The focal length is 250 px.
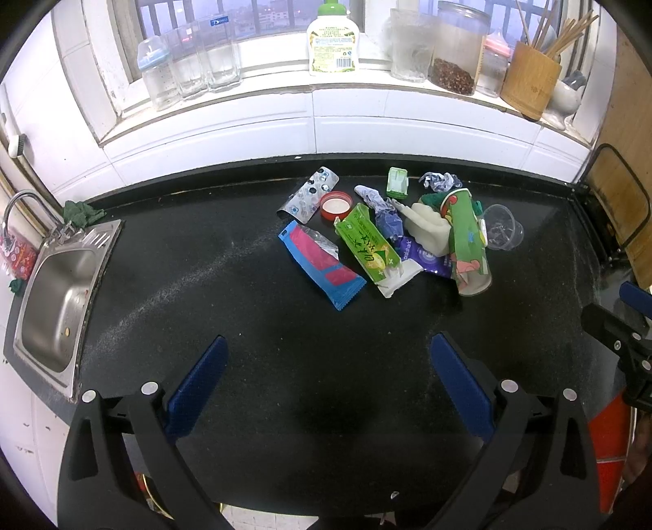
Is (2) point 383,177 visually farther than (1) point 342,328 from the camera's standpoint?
Yes

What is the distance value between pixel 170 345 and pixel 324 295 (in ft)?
0.733

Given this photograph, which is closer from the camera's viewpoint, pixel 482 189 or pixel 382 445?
pixel 382 445

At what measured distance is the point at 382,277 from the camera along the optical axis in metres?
0.298

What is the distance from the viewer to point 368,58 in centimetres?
31.0

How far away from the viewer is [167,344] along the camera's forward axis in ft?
0.911

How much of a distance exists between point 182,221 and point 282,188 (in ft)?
0.629

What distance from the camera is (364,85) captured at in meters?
0.298

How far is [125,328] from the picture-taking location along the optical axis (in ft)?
0.937

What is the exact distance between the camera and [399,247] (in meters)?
0.337

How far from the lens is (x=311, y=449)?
0.216 meters

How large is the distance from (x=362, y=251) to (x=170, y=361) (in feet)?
0.964

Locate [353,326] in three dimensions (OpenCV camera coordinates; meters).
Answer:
(0.031, 0.073, 0.290)

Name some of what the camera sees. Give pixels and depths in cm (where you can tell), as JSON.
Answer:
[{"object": "steel sink", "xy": [57, 294]}, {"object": "red lid", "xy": [336, 205], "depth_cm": 37.5}, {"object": "clear plastic cup", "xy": [503, 232]}, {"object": "blister pack", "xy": [310, 196], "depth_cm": 38.2}, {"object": "crushed green paper cup", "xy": [469, 241], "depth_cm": 26.6}, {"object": "black counter", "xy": [245, 306], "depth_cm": 30.7}]

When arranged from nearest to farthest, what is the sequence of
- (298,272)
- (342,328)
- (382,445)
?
(382,445), (342,328), (298,272)

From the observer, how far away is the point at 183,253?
35.4 cm

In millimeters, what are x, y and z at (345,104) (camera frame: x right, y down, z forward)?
(27, -245, 324)

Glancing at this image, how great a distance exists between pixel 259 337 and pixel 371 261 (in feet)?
0.545
